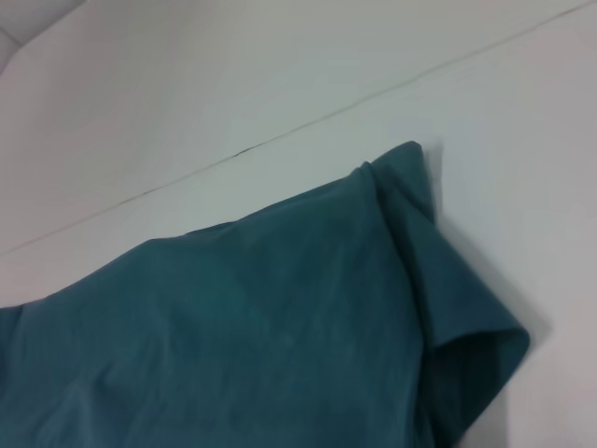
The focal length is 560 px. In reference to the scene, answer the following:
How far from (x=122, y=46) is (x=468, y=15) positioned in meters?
0.54

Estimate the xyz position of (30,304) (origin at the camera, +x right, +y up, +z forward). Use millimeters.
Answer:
(-232, -67, 484)

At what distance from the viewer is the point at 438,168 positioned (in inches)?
12.80

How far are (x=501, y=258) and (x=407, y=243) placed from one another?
0.146 ft

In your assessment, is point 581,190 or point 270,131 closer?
point 581,190

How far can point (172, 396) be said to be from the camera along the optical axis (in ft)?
1.06

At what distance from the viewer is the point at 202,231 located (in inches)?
16.15

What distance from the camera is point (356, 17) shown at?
1.545 feet

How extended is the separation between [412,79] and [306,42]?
14.6cm

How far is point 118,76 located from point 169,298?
0.46 meters

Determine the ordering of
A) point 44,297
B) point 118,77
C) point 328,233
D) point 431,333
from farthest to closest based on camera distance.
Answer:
point 118,77 → point 44,297 → point 328,233 → point 431,333

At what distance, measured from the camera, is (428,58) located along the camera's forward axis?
0.39 m

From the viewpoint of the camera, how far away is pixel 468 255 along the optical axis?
282 millimetres

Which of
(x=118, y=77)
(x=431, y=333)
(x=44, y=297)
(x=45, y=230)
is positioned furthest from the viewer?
(x=118, y=77)

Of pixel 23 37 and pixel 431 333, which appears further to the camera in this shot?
pixel 23 37

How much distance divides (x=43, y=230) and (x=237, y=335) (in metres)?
0.37

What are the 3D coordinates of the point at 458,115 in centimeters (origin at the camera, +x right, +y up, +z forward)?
(9.3, 6.6, 34.1)

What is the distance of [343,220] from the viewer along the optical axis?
30.1cm

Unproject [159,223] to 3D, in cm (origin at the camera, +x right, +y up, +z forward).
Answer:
(-12.0, 0.2, 47.0)

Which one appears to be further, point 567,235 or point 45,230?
point 45,230

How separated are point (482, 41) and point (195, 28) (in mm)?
400

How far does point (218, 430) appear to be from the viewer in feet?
0.95

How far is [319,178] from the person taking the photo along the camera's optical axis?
38.2 centimetres
